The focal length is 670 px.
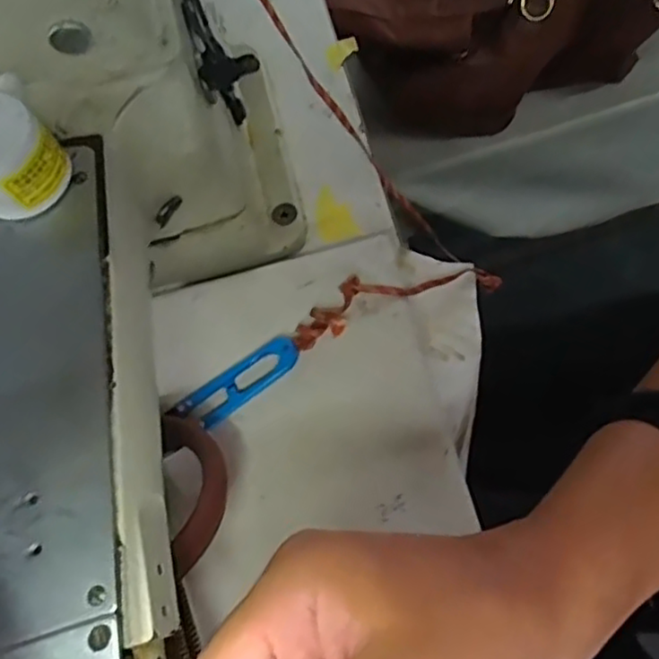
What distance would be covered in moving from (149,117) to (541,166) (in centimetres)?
53.7

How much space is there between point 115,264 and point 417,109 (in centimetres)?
44.5

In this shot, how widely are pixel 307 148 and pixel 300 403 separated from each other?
0.559ft

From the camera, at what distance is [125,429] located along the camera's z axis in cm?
24.4

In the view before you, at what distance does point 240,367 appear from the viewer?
1.231 feet

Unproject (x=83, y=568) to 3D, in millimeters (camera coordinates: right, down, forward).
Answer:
(-71, 70, 224)

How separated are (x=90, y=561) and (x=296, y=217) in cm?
25.1

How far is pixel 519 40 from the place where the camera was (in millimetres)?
566

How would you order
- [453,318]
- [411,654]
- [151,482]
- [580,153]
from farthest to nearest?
[580,153] → [453,318] → [151,482] → [411,654]

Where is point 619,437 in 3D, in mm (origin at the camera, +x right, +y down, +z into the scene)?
(113, 42, 254)

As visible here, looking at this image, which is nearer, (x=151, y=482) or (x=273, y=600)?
(x=273, y=600)

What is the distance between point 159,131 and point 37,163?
0.185 ft

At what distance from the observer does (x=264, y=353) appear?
1.222 ft

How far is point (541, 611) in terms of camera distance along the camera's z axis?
206mm

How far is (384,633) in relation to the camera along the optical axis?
0.195 metres

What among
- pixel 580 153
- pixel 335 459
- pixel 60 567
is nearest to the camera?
pixel 60 567

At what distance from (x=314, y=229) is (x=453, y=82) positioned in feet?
0.902

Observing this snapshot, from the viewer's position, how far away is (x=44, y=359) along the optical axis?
0.246 metres

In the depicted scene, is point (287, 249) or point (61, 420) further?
point (287, 249)

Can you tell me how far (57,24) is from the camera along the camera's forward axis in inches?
10.19

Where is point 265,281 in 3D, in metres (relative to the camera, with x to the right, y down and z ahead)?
(-0.035, -0.029, 0.392)

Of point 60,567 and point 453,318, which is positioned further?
point 453,318

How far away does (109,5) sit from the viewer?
25.4 centimetres
